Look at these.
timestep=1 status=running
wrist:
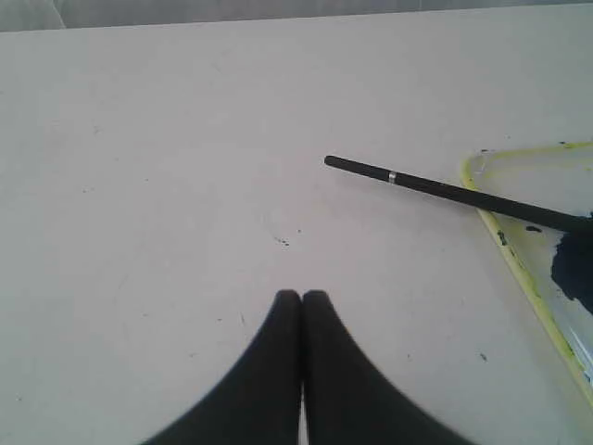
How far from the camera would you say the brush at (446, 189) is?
Around 13.1 in.
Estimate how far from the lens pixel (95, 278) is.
Around 12.5 in.
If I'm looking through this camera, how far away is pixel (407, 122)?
Around 17.5 in.
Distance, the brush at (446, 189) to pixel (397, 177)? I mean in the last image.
Around 1.4 in.
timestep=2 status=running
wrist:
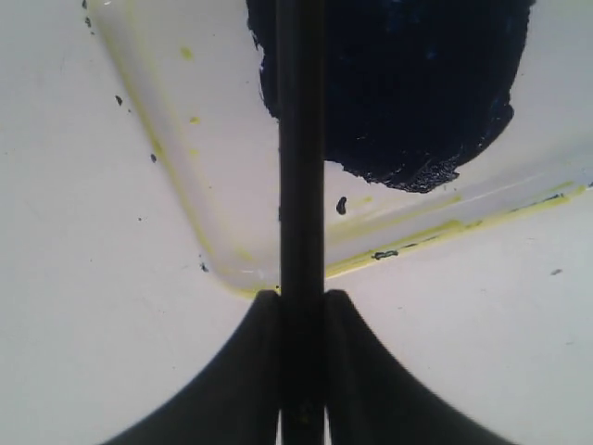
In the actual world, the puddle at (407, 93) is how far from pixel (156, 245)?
Around 6.6 in.
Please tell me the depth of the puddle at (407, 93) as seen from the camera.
Around 8.8 in.
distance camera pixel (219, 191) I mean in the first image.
Around 15.0 in.
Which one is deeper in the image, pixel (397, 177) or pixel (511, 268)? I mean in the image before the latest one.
Pixel (397, 177).
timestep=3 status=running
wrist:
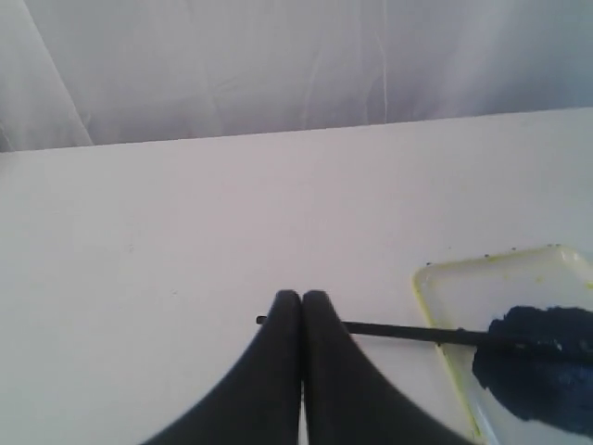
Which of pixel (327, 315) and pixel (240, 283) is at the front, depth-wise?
Pixel (327, 315).
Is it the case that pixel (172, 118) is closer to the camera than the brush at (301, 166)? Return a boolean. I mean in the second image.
False
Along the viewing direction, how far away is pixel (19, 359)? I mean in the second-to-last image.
Around 12.6 in.
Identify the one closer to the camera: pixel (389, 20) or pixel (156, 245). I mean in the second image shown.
Pixel (389, 20).
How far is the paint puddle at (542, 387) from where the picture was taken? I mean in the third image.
Around 15.4 in.
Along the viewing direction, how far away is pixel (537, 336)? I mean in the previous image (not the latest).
Around 9.6 in.
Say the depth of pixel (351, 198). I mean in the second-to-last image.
Around 9.5 in.
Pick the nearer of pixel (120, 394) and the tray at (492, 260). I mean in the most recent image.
Pixel (120, 394).
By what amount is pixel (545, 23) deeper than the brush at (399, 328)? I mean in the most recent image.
Around 12.5 in.
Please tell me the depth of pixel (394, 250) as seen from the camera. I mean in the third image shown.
Around 21.6 in.
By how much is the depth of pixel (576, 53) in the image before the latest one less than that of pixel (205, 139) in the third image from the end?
9.3 in.
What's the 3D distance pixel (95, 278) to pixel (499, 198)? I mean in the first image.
Around 11.3 in.
